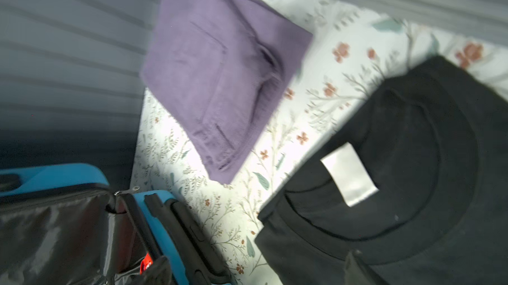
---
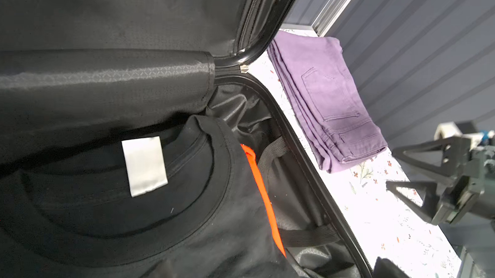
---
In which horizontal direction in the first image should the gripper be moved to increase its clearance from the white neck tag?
left

